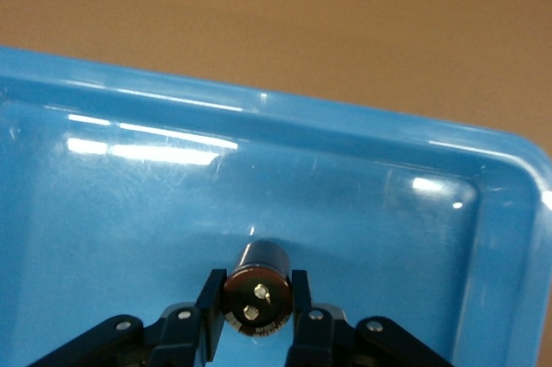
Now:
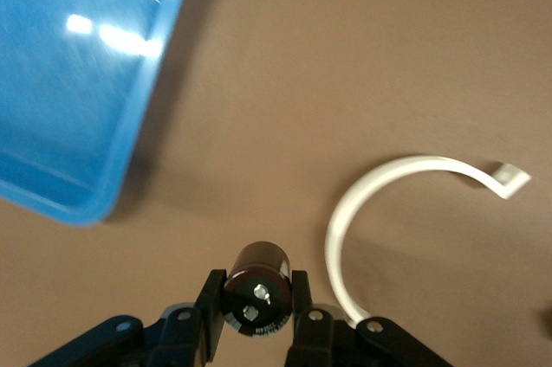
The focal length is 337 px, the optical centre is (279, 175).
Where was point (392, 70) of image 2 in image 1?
out of view
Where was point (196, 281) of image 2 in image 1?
out of view
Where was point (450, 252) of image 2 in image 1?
out of view
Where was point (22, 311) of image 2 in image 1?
out of view
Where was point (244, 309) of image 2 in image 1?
moved
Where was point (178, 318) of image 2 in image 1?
on the gripper
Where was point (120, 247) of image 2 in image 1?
out of view
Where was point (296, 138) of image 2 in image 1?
out of view
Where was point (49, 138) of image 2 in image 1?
out of view
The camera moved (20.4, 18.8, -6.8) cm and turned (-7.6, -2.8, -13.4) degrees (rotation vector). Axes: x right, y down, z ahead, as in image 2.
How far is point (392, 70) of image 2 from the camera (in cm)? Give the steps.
Same point in image 1: out of view, so can't triangulate
Depth by eye ≈ 26.8 cm
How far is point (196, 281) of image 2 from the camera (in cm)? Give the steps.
Same point in image 1: out of view, so can't triangulate
Depth by eye ≈ 30.7 cm
